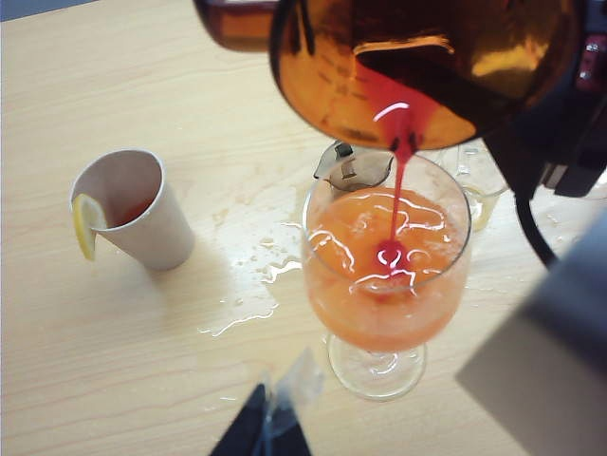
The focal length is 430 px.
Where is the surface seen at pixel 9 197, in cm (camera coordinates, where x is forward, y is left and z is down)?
(46.2, 32.2, -3.4)

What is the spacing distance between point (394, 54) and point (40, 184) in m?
0.48

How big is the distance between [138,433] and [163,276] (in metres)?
0.13

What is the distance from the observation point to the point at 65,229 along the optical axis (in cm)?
43.1

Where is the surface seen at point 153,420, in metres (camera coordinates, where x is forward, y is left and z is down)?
(0.330, 0.121, 0.146)

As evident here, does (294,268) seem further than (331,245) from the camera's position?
Yes

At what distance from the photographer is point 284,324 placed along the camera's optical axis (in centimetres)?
35.6

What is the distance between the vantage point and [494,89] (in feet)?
0.30

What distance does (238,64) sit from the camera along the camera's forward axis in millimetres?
531

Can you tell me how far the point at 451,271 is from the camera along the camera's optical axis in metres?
0.18

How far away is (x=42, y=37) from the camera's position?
1.997 ft

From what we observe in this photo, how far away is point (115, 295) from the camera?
0.39m

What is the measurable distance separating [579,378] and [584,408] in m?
0.02

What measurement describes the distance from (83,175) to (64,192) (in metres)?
0.14

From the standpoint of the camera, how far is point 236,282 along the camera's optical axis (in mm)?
380

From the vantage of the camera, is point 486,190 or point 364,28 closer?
point 364,28

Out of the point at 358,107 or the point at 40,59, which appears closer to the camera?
the point at 358,107

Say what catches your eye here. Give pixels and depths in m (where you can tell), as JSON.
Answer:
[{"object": "amber cup", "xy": [417, 66]}, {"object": "lemon slice", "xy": [83, 226], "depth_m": 0.293}, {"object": "orange drink", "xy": [379, 266], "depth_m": 0.190}]
